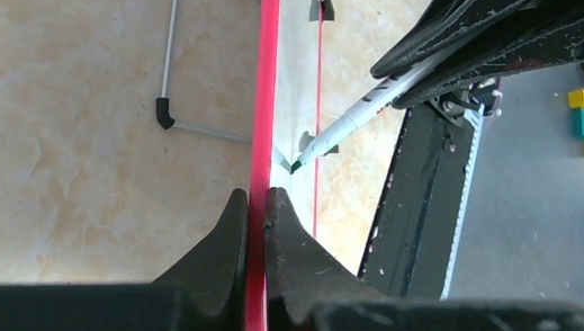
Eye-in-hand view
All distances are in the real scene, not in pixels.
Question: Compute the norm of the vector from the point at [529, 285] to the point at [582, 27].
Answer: 23.4 in.

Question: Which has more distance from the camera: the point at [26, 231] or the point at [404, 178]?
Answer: The point at [404, 178].

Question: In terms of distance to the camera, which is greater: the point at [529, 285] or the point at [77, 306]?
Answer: The point at [529, 285].

